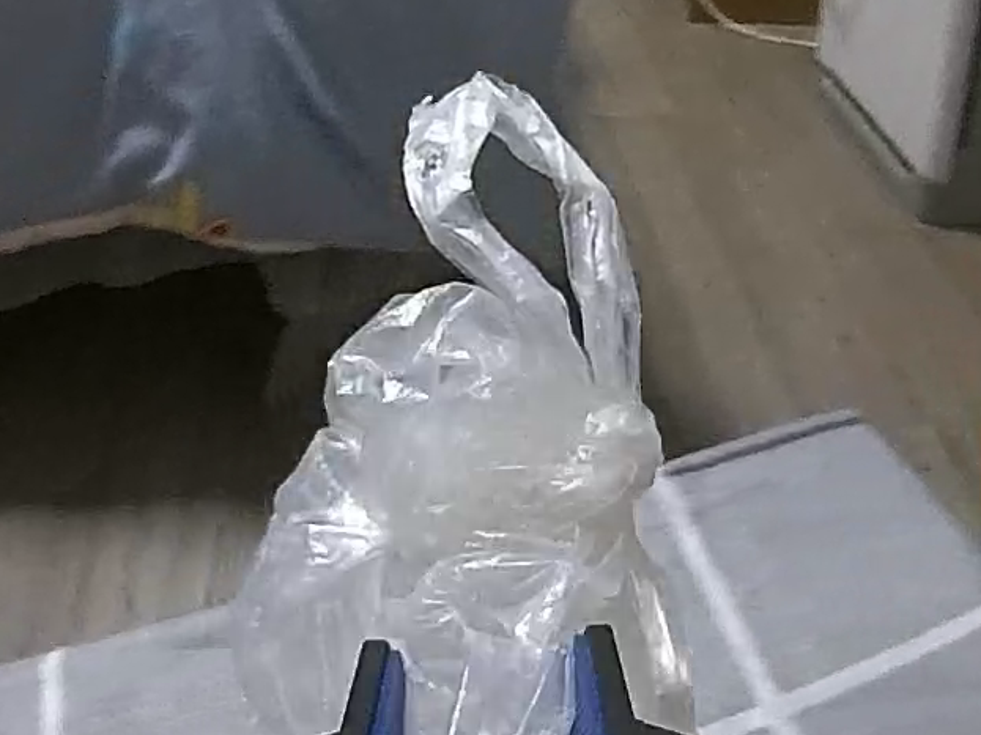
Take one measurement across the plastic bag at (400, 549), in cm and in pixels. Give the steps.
Actual size ≈ 5.5 cm
Endpoints: (250, 568), (633, 520)
Size in pixels = √((633 - 250)² + (568 - 520)²) = 386 px
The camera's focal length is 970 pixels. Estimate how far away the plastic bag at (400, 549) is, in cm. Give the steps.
Distance = focal length · actual size / size in pixels = 970 · 5.5 / 386 = 13.8 cm
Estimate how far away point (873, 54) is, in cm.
104.0
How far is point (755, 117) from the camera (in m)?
1.19
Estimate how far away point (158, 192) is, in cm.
58.7
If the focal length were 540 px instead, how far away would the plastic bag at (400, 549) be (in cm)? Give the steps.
Distance = focal length · actual size / size in pixels = 540 · 5.5 / 386 = 7.7 cm
